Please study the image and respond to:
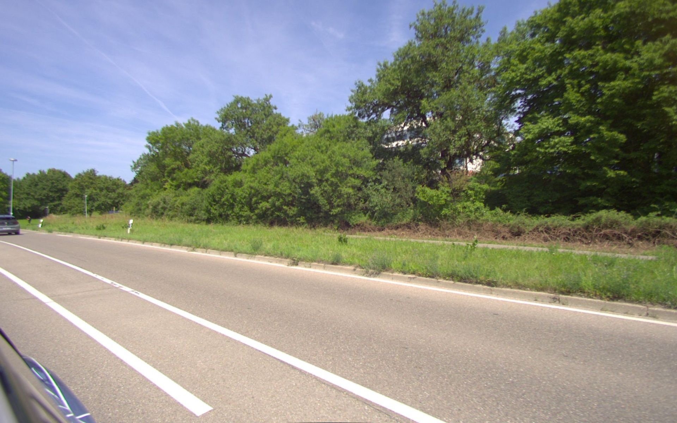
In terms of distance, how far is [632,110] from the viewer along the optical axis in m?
10.5

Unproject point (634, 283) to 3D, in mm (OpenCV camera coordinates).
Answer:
(4150, 981, 4848)

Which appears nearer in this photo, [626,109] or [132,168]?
[626,109]

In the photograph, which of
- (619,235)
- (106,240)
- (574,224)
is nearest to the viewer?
(619,235)

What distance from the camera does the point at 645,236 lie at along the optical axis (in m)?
9.94

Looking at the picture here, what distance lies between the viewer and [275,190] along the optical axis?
20.3m

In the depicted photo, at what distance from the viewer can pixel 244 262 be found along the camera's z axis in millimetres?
10542

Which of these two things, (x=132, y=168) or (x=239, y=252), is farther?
(x=132, y=168)

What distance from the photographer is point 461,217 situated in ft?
47.5

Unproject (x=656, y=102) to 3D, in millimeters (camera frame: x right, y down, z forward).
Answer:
(9843, -3185, 10715)

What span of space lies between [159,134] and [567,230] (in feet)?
129

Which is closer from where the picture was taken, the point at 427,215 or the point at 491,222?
the point at 491,222

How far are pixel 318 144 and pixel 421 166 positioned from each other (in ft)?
19.3

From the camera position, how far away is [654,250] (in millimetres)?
8605

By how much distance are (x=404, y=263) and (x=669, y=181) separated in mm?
8990

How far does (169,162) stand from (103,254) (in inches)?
1080

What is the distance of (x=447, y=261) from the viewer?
295 inches

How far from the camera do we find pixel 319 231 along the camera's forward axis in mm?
15036

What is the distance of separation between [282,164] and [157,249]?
9.81 m

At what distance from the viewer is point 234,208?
24590 mm

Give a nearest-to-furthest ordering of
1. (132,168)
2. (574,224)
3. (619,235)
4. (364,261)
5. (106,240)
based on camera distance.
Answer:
1. (364,261)
2. (619,235)
3. (574,224)
4. (106,240)
5. (132,168)

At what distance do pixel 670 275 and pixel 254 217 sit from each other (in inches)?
785

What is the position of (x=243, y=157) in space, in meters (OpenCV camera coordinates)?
(-8.33, -4.78, 32.73)
